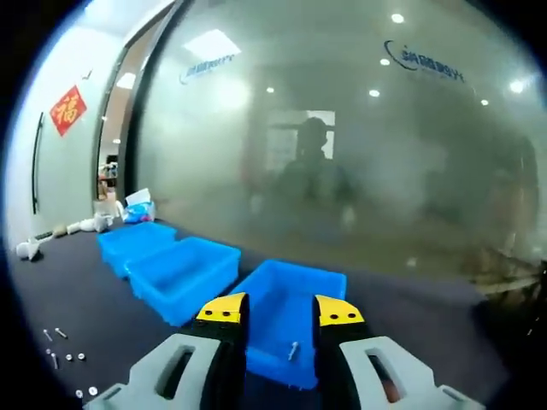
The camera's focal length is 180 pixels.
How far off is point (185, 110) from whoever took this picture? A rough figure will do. About 18 inches
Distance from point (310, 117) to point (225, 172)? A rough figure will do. About 10 inches
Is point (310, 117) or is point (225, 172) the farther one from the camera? Point (225, 172)
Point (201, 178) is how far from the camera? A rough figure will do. About 18 inches
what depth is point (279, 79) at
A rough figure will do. About 14 inches
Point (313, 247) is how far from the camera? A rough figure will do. About 16 inches
